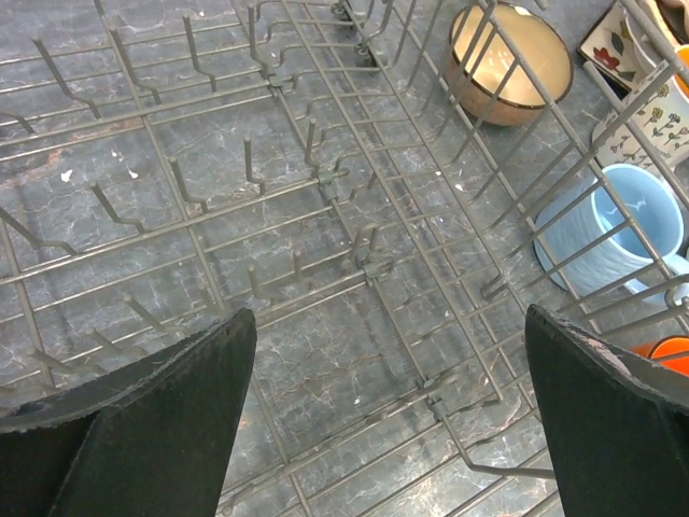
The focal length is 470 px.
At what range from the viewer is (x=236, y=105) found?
43.4 cm

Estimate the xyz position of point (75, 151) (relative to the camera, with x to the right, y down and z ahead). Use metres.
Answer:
(-0.214, -0.086, 0.397)

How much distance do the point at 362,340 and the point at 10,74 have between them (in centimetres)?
36.3

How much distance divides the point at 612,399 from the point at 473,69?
0.361 m

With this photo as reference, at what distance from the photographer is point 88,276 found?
0.363 meters

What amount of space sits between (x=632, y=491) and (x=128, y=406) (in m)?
0.089

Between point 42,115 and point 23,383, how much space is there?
0.214 meters

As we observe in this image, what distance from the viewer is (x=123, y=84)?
426 mm

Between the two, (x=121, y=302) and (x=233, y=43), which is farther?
(x=233, y=43)

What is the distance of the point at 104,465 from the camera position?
0.075 m

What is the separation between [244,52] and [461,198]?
0.822 ft

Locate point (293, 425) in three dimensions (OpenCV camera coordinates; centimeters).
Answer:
(-3.6, 12.3, 34.6)

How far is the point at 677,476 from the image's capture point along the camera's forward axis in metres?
0.064

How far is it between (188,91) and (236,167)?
0.087m

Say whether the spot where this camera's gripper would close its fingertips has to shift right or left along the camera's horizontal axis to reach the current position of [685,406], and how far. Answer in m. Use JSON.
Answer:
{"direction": "right", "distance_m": 0.038}

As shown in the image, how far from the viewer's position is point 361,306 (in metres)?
0.386

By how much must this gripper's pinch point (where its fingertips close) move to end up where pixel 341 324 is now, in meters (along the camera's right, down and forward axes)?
(-0.016, 0.034, 0.230)

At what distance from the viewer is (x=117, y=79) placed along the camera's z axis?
427mm

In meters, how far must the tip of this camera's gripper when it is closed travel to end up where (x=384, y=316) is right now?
0.240

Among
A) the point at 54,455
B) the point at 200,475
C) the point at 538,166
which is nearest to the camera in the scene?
the point at 54,455

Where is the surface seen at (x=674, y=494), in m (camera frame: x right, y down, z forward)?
(0.050, 0.036, 0.065)

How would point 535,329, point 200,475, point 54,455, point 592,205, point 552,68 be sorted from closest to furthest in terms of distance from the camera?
1. point 54,455
2. point 200,475
3. point 535,329
4. point 592,205
5. point 552,68

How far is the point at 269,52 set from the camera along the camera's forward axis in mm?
462

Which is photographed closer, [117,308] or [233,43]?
[117,308]

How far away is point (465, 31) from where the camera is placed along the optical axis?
0.431 m

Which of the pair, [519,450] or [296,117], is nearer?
[519,450]

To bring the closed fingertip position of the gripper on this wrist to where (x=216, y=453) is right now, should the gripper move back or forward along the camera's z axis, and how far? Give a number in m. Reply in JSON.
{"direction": "back", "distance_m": 0.030}
